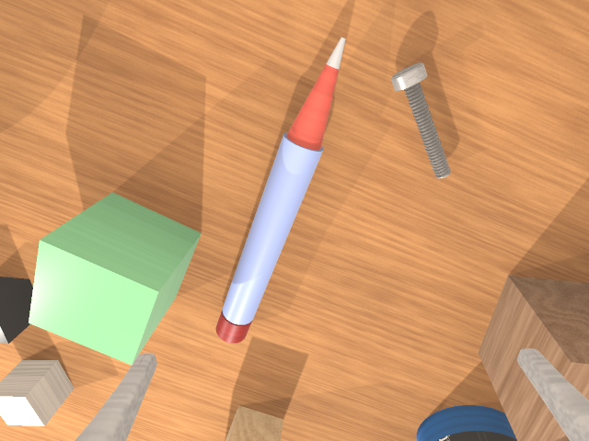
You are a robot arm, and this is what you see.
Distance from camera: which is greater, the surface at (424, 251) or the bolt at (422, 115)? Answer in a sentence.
Out of the surface at (424, 251) and the bolt at (422, 115), the one further from the camera is the surface at (424, 251).
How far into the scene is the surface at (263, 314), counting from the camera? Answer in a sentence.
The distance from the camera to the surface at (263, 314) is 7.3 inches.
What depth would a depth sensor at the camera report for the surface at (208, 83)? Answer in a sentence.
The camera depth at the surface at (208, 83) is 5.4 inches.
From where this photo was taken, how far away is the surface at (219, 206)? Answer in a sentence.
The depth of the surface at (219, 206) is 6.3 inches.
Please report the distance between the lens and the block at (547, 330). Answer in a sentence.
The distance between the lens and the block at (547, 330) is 5.1 inches.
